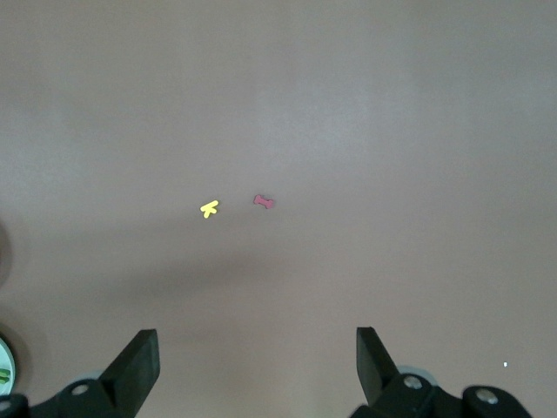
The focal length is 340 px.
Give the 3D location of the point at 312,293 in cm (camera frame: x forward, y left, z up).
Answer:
(63.6, -6.1, -15.8)

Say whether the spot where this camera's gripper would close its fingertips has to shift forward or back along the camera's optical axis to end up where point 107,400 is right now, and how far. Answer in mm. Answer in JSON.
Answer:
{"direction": "back", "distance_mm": 63}

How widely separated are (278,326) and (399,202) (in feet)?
1.07

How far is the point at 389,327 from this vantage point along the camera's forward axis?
2.135ft

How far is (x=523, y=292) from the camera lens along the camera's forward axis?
64.8 centimetres

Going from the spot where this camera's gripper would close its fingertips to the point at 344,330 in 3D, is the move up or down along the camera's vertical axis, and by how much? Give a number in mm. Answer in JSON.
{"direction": "down", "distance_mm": 172}

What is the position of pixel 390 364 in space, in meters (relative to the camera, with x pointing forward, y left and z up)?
(0.115, -0.038, -0.053)

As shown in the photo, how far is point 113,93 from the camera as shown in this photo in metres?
0.57

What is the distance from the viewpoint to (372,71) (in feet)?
1.91

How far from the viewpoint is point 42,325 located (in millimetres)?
630

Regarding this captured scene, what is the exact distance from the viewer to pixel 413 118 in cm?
59.5

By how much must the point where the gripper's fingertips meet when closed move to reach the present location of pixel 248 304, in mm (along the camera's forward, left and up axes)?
(471, 49, -118)

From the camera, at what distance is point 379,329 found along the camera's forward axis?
0.65 metres

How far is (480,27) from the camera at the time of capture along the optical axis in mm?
575

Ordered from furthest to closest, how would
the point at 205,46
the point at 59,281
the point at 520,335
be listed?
the point at 520,335
the point at 59,281
the point at 205,46

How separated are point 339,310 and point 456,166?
0.34 meters

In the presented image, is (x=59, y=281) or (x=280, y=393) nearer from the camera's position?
(x=59, y=281)

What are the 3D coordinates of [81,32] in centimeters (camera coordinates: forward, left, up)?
(55.9, 33.4, 29.8)

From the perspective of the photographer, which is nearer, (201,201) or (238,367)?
(201,201)

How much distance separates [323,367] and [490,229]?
41.5 centimetres

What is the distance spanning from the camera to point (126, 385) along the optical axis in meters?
0.12

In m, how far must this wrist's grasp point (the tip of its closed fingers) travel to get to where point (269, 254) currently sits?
0.46

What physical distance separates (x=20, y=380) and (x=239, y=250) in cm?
49.7

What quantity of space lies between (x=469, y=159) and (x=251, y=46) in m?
0.44

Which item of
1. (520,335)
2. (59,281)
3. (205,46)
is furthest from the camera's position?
(520,335)

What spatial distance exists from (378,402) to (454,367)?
70.0cm

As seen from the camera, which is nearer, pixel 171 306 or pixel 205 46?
pixel 205 46
